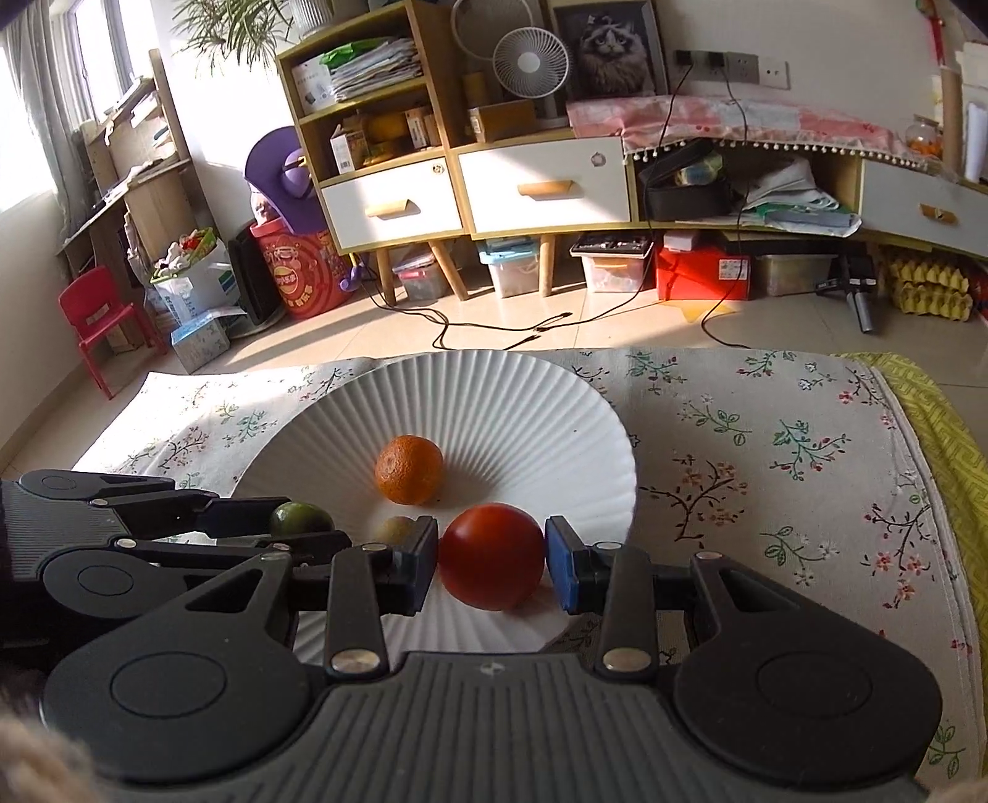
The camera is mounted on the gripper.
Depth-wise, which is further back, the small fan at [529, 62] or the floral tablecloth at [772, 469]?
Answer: The small fan, I'd say.
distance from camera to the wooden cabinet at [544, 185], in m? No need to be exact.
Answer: Around 0.89 metres.
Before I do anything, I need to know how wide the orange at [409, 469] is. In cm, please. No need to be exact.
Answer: That'd be about 4 centimetres.
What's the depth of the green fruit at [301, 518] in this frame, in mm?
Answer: The depth is 189 millimetres.
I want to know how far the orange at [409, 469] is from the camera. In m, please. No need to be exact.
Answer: The orange at [409, 469] sits about 0.23 metres away.
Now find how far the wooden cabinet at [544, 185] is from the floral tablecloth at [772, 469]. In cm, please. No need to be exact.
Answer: I get 87 centimetres.
